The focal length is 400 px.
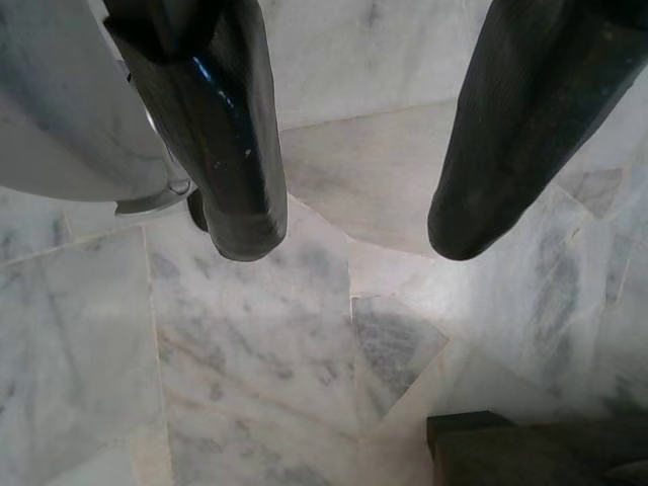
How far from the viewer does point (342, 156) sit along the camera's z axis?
62.8cm

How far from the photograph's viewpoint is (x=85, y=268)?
60.2cm

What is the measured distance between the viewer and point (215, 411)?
64.4 centimetres

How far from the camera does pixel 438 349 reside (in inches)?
26.86

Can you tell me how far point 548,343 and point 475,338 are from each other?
0.468ft

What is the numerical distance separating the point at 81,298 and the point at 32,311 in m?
0.073

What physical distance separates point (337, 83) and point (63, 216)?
461mm

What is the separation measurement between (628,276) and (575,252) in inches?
4.80

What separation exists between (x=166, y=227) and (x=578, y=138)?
61.9cm

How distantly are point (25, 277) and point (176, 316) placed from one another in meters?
0.228

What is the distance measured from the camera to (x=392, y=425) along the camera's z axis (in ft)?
2.241

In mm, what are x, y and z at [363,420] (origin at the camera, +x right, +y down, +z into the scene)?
(63, 296, 676)

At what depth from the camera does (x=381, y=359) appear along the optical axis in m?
0.670

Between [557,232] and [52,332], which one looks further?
[557,232]

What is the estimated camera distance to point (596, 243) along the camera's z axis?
2.318 feet

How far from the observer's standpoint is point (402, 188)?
2.123 feet

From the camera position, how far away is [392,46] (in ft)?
2.036

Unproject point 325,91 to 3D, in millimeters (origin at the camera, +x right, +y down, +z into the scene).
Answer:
(-2, -240, 614)

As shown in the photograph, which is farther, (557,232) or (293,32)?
(557,232)

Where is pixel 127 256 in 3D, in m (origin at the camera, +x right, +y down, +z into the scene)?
(-0.305, 0.015, 0.607)
